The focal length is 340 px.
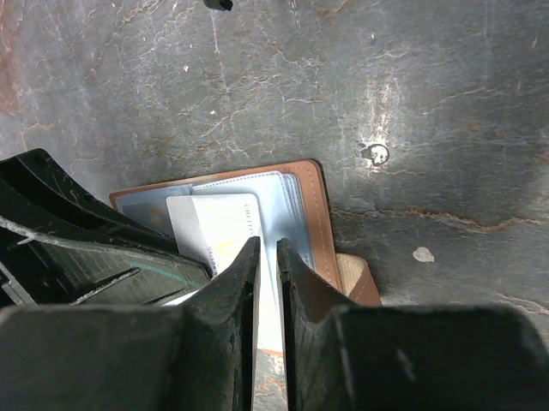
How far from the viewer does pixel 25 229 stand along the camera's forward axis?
15.0 cm

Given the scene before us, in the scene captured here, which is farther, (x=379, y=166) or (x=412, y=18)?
(x=379, y=166)

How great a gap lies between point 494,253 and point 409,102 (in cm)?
5.7

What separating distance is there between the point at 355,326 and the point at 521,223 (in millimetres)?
97

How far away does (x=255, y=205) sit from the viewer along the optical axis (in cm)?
15.7

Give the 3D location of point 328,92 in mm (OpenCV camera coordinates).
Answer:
(21, -43, 126)

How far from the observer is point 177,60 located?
16.6cm

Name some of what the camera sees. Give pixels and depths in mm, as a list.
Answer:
- white card (219,226): 173 mm

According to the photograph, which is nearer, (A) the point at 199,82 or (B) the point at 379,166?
(B) the point at 379,166

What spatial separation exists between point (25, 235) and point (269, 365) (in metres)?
0.15

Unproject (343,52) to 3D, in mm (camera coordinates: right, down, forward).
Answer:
(25, -54, 118)

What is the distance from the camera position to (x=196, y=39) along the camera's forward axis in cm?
15.5

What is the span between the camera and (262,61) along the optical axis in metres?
0.14

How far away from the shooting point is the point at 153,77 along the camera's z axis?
7.09 inches

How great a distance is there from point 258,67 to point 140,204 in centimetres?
11.8

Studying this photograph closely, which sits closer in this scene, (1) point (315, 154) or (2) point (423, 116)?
(2) point (423, 116)

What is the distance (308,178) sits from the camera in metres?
0.14

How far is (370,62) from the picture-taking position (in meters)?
0.11
